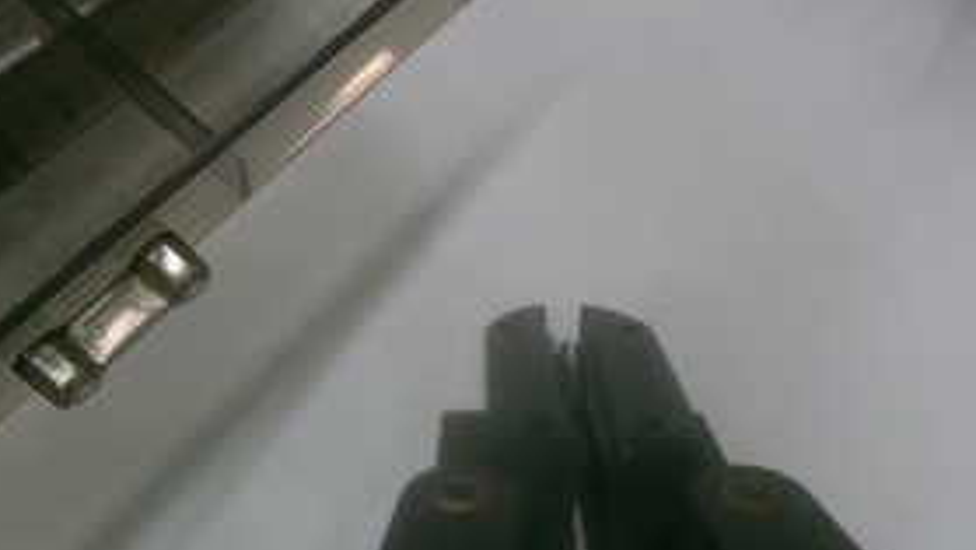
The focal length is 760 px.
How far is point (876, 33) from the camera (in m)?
0.298
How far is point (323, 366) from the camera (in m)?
0.219
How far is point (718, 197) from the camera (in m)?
0.261
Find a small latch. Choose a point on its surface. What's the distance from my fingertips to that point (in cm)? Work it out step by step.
Where the fingertips would meet: pixel (555, 376), depth ~ 11.4 cm
Small latch: pixel (64, 362), depth ~ 12.7 cm
Ahead = object depth - fingertip depth = 12.7 - 11.4 = 1.3 cm
Right of the fingertips ~ -8.1 cm
Down from the fingertips ~ -0.1 cm
Total distance = sqrt(ahead**2 + right**2 + down**2) = sqrt(1.3**2 + (-8.1)**2 + (-0.1)**2) = 8.2 cm
